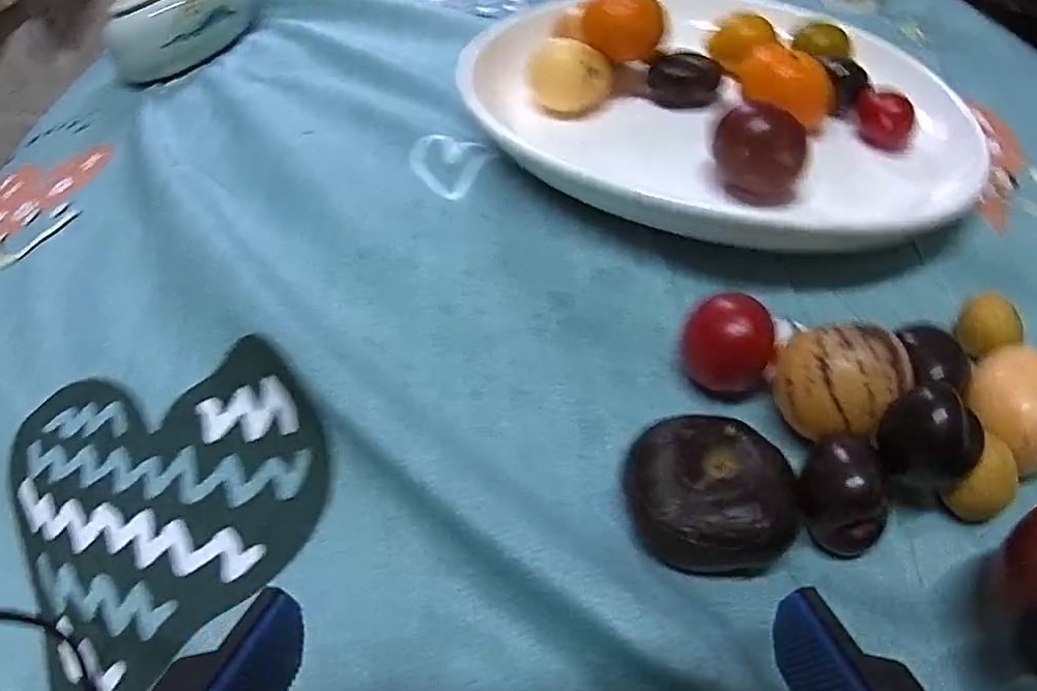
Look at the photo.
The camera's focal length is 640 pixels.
Which has the lower depth value, the white plate @ column 636, row 163 or the large dark purple fruit @ column 711, row 490? The large dark purple fruit
2 cm: is the large dark purple fruit @ column 711, row 490 wider than that? Yes or no? Yes
